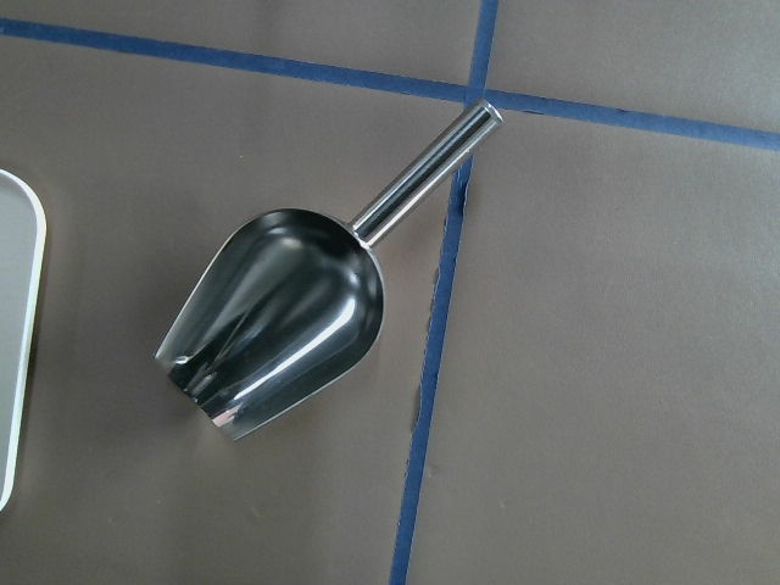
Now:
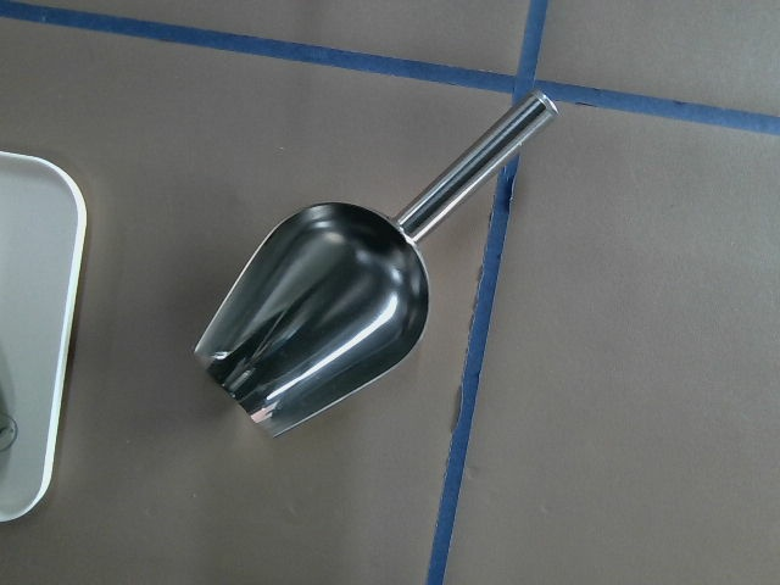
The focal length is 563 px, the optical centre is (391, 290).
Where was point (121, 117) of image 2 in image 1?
[80, 127]
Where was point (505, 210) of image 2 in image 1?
[459, 214]
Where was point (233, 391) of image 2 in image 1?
[195, 396]
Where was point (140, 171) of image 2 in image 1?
[100, 179]
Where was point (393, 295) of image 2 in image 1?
[350, 298]
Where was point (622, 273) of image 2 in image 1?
[572, 274]
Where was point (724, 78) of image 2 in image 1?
[664, 87]
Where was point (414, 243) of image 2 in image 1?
[369, 247]
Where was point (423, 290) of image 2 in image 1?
[379, 293]
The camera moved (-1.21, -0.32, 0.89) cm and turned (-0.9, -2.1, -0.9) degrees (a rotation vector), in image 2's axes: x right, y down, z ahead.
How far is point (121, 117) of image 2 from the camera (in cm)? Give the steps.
In image 1: (80, 127)
Lens distortion: small
With the camera's turn undone = (80, 127) rotated by (0.9, 2.1, 0.9) degrees = (108, 116)
Shift in x = 108 − 121 = -13 px
Pixels from centre = 108 − 391 = -283 px
Depth = (focal length × move right − pixels from centre × move ahead) ÷ shift = (563 × (-1.21) − (-283) × 0.89) ÷ (-13) = (-681.23 − (-251.87)) ÷ (-13) = -429.36 ÷ (-13) = 33.0 cm
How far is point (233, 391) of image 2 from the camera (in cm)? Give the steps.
In image 1: (195, 396)
Lens distortion: small
With the camera's turn undone = (195, 396) rotated by (0.9, 2.1, 0.9) degrees = (217, 383)
Shift in x = 217 − 233 = -16 px
Pixels from centre = 217 − 391 = -174 px
Depth = (focal length × move right − pixels from centre × move ahead) ÷ shift = (563 × (-1.21) − (-174) × 0.89) ÷ (-16) = (-681.23 − (-154.86)) ÷ (-16) = -526.37 ÷ (-16) = 32.9 cm
